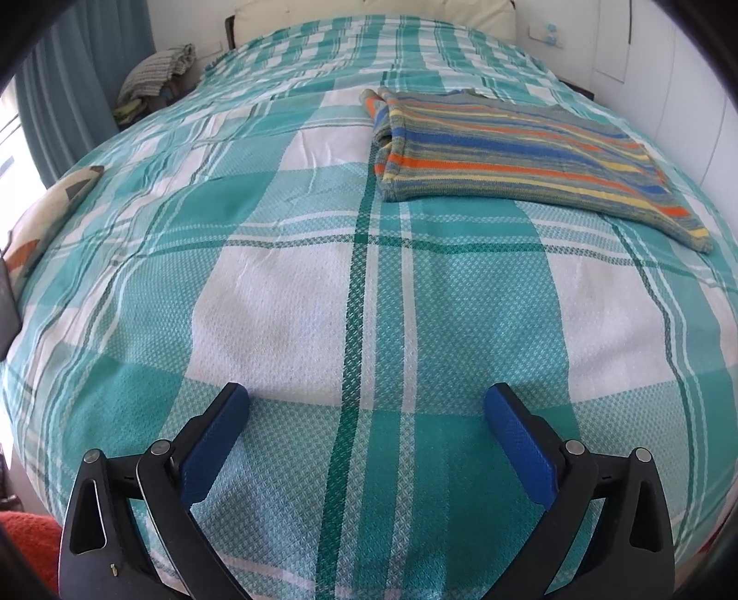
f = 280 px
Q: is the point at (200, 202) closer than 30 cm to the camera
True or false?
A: true
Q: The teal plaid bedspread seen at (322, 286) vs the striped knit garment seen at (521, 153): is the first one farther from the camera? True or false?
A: false
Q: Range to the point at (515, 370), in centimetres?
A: roughly 9.4 cm
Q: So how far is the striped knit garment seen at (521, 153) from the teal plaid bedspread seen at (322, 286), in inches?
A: roughly 7.6 in
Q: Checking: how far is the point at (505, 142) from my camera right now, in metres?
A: roughly 0.186 m
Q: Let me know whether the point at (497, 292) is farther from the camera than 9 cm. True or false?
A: true
